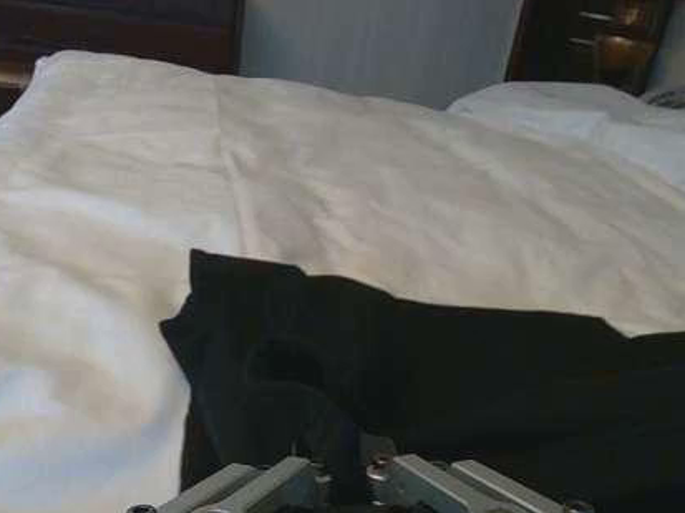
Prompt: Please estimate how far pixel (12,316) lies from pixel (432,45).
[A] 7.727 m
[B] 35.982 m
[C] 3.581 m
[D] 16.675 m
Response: [C]

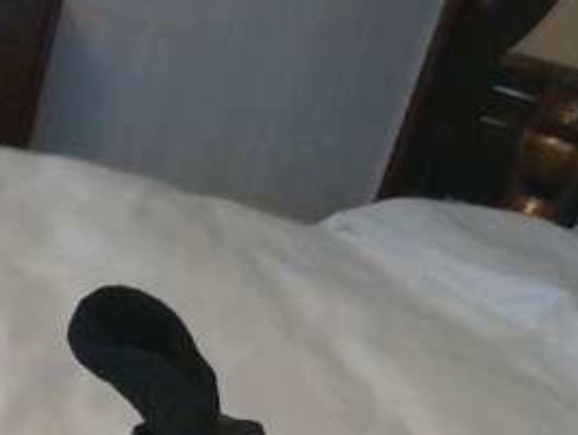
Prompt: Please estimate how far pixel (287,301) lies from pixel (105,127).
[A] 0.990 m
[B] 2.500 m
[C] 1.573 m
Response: [B]

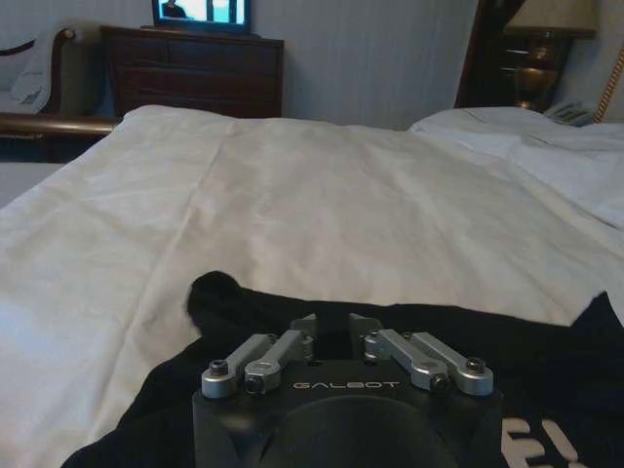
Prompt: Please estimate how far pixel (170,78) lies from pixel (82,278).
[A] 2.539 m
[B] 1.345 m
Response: [A]

